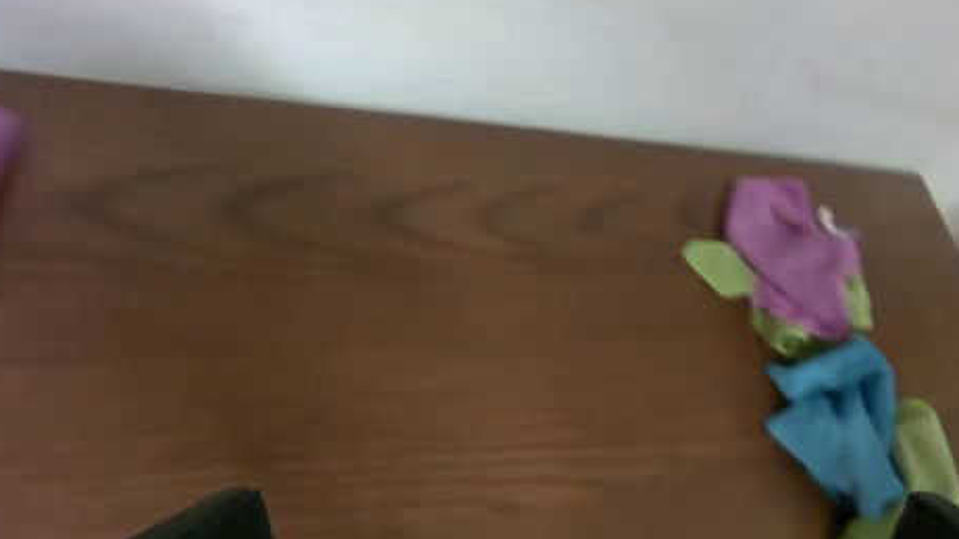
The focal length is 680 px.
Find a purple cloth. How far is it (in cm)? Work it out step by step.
Position in the image: (804, 261)
Edge pixels: (741, 255), (858, 261)
Apparent span = √((858 − 741)² + (261 − 255)²) = 117 px
True span ≈ 11.9 cm
Distance from the camera = focal length × true span / apparent span = 680 × 11.9 / 117 = 69.2 cm
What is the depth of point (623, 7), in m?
0.59
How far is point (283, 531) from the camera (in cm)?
41.8
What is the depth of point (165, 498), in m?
0.40
